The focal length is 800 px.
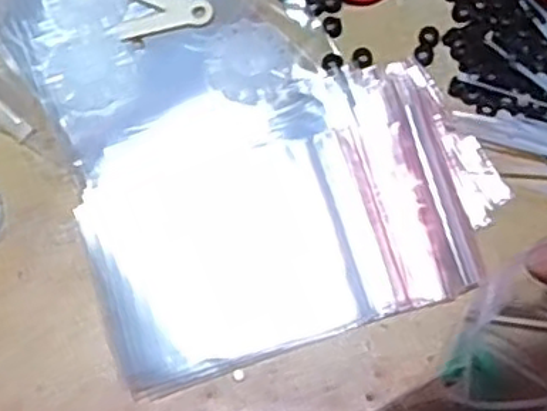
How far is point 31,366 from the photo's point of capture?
0.340 metres

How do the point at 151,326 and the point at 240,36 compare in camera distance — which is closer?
the point at 151,326

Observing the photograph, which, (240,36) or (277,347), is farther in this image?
(240,36)

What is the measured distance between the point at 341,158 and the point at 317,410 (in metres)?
0.108

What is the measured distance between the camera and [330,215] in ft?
1.133

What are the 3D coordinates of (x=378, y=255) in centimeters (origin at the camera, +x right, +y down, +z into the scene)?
(4.5, 2.1, 34.1)

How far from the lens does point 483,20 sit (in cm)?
37.4

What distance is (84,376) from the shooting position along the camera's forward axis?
1.108ft

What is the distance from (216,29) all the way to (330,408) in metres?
0.178

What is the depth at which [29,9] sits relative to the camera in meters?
0.377

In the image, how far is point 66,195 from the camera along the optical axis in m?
0.360

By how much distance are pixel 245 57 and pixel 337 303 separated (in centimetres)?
12.0

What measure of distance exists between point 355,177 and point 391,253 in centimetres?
3.7

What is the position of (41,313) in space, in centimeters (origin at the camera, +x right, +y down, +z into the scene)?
(-10.0, 4.7, 34.5)

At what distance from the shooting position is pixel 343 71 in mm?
368

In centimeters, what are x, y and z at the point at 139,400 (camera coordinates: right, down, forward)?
(-5.6, 8.1, 33.3)

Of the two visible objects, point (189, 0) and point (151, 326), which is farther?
point (189, 0)

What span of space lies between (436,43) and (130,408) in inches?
8.50

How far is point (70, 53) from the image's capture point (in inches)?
14.60

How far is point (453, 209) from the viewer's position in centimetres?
34.5

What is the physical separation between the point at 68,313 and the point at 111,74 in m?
0.110
